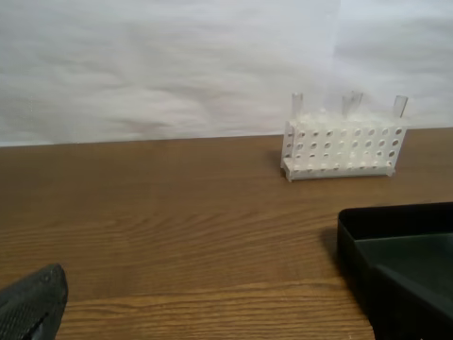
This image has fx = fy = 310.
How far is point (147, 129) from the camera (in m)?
0.63
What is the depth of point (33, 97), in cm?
57.2
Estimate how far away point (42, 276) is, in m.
0.09
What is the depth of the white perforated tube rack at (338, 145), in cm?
48.3
